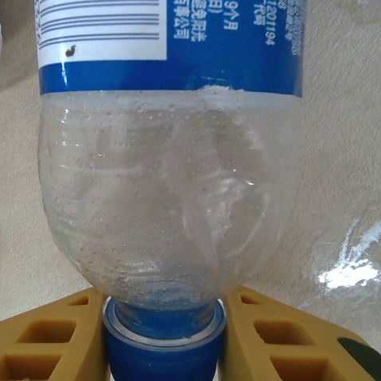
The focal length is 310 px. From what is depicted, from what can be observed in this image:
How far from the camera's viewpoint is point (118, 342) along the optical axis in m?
0.069

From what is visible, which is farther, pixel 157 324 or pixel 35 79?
pixel 35 79

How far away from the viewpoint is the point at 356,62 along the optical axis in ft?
0.301

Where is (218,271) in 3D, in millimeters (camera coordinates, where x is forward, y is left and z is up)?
(65, -6, -17)

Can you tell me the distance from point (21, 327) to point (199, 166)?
0.053m

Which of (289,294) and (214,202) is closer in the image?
(214,202)

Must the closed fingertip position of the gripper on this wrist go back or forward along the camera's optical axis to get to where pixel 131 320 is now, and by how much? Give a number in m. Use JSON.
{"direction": "back", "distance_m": 0.024}

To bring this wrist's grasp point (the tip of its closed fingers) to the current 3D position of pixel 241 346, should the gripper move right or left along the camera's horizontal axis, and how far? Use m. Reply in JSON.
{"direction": "right", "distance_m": 0.018}

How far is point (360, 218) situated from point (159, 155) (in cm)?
7.1

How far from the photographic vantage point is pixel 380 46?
9.0 cm

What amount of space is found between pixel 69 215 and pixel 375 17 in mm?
96

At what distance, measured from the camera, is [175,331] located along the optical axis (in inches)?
2.70

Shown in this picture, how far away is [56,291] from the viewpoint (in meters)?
0.117

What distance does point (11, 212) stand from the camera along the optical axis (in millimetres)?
116

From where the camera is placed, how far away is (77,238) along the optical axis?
0.062m

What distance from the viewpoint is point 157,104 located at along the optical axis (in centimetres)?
5.5

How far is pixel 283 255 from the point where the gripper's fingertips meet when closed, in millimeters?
40

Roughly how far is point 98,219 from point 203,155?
2.4 centimetres

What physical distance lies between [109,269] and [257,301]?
42 mm

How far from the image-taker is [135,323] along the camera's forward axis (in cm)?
6.9

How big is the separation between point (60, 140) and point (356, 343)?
0.071m

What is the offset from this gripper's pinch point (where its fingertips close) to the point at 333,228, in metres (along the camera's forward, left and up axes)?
(0.006, -0.051, 0.022)

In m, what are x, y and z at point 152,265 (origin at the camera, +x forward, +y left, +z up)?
(0.062, 0.008, -0.015)

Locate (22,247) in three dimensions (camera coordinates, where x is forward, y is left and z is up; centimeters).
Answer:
(11.7, 6.6, -2.2)
